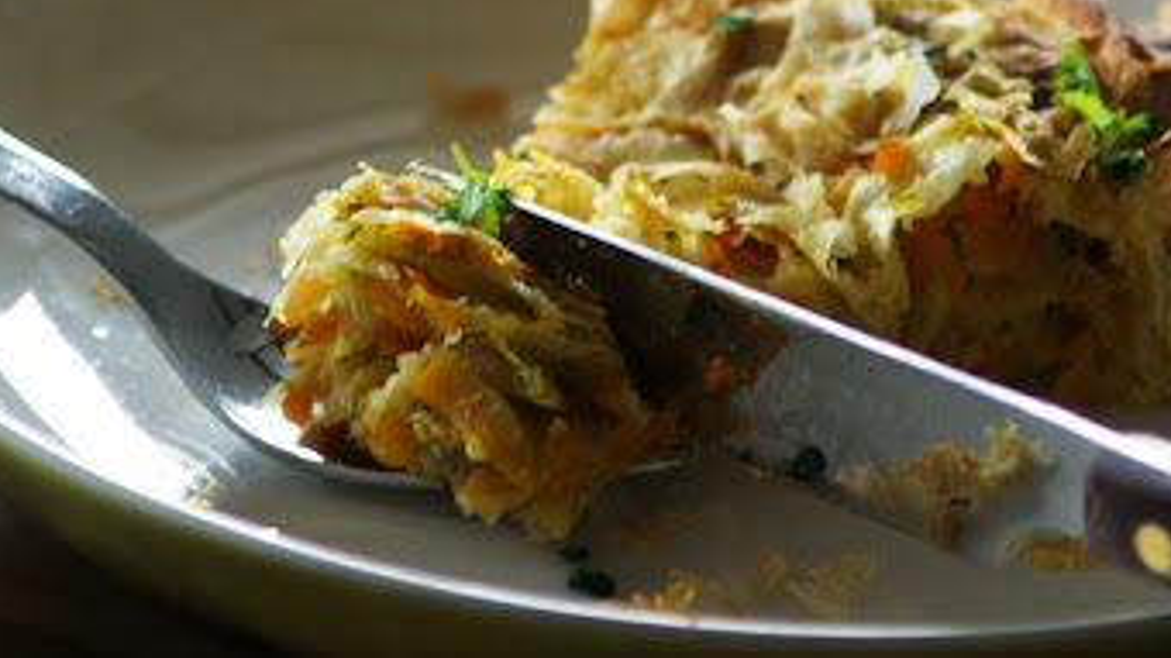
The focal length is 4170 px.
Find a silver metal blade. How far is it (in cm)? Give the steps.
Location: (824, 387)
Endpoints: (501, 235), (1079, 511)
Size in pixels = sqrt((1079 - 501)**2 + (511 - 235)**2) = 641 px
Actual size ~ 6.7 cm
Distance = focal length * actual size / size in pixels = 4170 * 6.7 / 641 = 43.6 cm
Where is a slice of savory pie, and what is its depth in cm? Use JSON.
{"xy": [886, 201], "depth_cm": 46.2}
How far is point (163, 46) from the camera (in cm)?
53.2
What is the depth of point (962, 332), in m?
0.468
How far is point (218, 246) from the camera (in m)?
0.504
